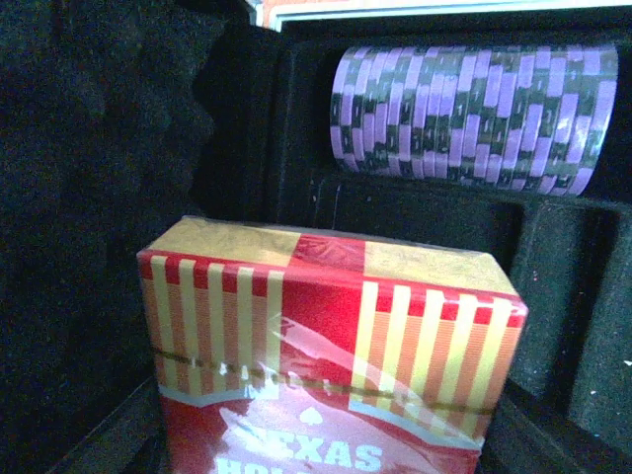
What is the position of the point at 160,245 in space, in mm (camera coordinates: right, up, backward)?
(-27, -1, -69)

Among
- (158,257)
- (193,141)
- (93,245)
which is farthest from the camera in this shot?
(193,141)

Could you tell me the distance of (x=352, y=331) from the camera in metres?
0.065

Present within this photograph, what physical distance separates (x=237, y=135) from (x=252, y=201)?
0.023 metres

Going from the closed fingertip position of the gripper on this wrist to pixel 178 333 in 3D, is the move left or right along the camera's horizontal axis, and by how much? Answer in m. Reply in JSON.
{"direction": "left", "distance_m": 0.025}

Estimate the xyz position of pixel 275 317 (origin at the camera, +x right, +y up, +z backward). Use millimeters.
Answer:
(-6, -13, -66)

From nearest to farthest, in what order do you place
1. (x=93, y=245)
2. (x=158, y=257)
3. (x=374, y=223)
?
(x=158, y=257)
(x=93, y=245)
(x=374, y=223)

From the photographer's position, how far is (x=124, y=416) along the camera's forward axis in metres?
0.066

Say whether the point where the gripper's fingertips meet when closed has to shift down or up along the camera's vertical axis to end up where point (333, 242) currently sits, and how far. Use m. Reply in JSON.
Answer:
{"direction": "up", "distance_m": 0.034}

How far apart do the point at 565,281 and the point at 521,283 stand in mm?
15

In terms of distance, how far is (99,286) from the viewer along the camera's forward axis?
9.7 centimetres

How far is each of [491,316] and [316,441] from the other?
0.041 meters

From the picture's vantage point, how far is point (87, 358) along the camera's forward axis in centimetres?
9.6

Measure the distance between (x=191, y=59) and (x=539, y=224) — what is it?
0.399 ft

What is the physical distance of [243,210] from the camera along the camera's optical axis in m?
0.134

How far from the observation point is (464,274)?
0.069 metres

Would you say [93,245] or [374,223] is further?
[374,223]

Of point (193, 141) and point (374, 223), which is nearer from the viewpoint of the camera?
point (193, 141)

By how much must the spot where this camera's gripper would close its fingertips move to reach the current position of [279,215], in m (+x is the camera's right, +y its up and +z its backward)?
(-0.012, 0.042, -0.036)

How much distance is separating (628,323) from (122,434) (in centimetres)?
14.6

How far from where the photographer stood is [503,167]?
10.2cm

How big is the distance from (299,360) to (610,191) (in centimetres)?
10.3

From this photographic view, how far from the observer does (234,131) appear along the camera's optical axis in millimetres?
130

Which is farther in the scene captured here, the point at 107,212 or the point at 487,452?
the point at 107,212

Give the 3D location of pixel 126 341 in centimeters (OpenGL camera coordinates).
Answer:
(-5.2, -2.9, -10.8)

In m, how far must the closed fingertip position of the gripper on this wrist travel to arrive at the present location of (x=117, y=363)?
0.055

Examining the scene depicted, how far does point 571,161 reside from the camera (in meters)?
0.094
